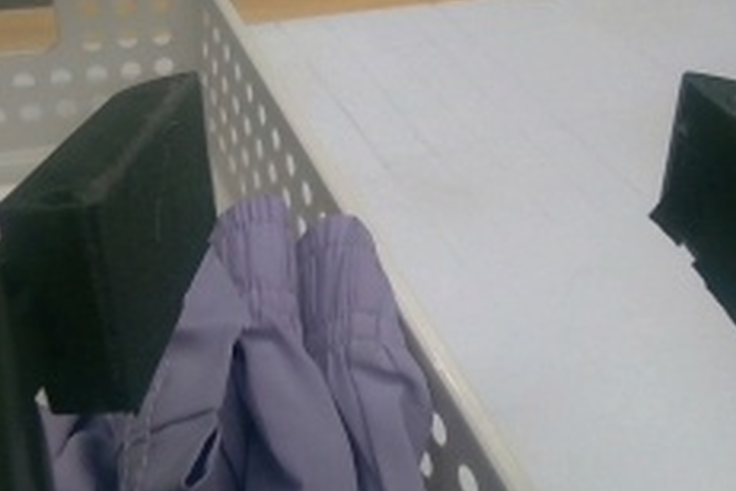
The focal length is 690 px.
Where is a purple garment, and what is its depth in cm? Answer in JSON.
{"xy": [352, 317], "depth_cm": 16.8}
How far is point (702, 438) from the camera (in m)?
0.26
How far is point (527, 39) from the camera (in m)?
0.49
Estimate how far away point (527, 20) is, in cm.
51.1
